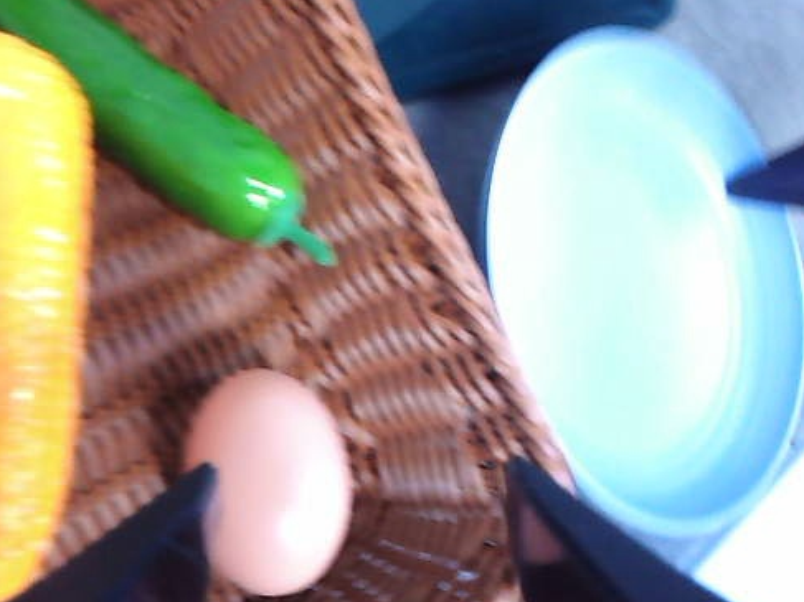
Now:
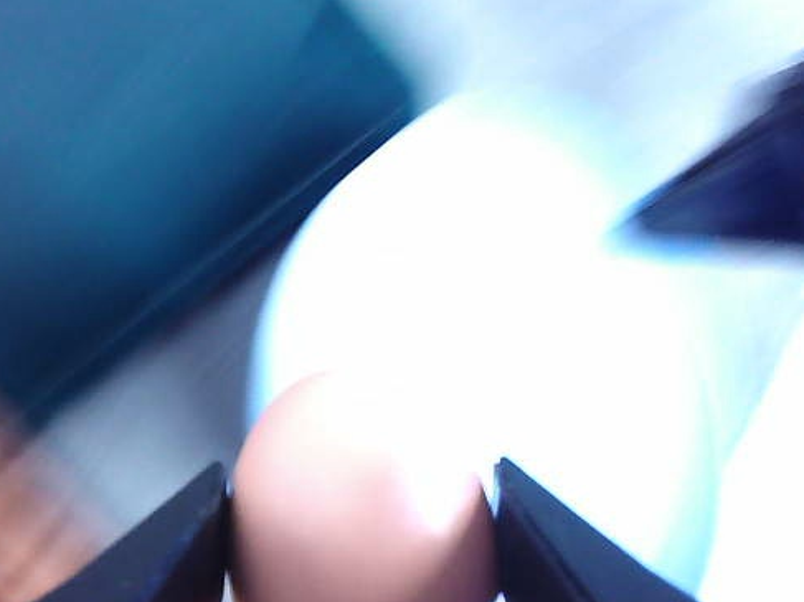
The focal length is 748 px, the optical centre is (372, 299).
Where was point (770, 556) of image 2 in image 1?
out of view
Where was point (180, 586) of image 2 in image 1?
on the gripper
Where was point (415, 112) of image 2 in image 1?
[655, 23]
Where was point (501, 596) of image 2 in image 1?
on the gripper
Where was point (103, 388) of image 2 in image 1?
hidden
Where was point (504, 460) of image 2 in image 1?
on the gripper
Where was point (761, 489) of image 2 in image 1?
out of view
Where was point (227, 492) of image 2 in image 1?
on the gripper
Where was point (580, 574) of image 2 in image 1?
on the gripper
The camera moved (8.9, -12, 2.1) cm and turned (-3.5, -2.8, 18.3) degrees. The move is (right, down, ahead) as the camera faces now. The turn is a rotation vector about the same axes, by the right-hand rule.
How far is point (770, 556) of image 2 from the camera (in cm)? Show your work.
Same point in image 1: out of view, so can't triangulate
Depth by eye: about 35.5 cm
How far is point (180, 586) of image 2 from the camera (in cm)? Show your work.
Same point in image 1: it moves with the camera, so can't triangulate
Depth by eye: about 9.4 cm
